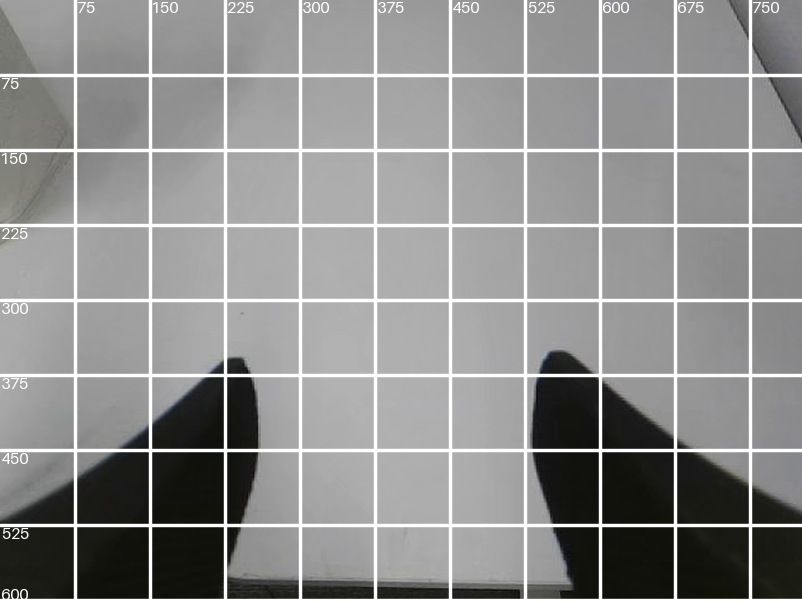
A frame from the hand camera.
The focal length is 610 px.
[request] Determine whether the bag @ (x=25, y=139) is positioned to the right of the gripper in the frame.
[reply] no
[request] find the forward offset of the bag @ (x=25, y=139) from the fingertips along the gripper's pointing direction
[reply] 11 in
